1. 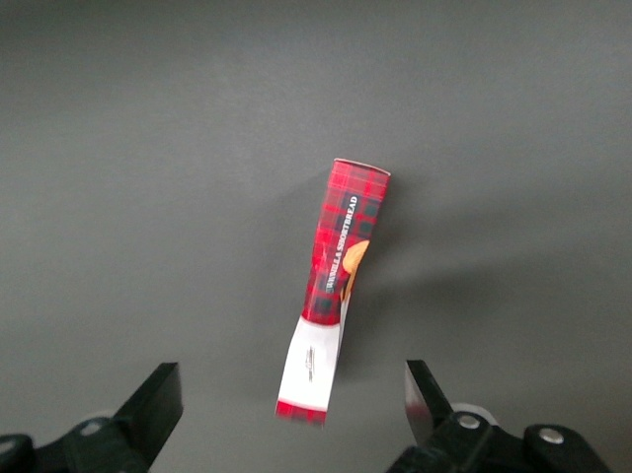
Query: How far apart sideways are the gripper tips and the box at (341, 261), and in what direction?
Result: right by 2.9 cm
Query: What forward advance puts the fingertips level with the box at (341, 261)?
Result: around 11.5 cm
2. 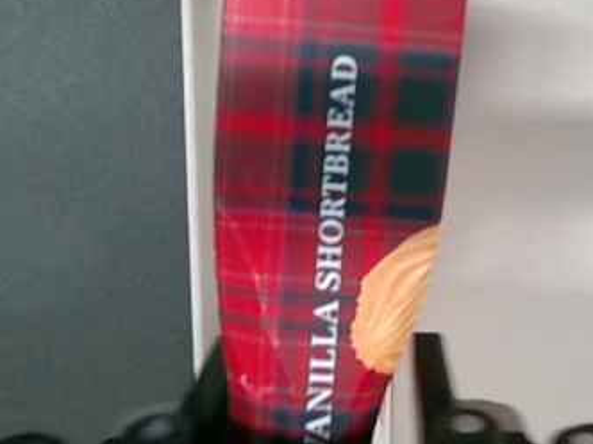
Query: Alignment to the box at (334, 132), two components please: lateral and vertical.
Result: right by 0.5 cm / up by 6.1 cm
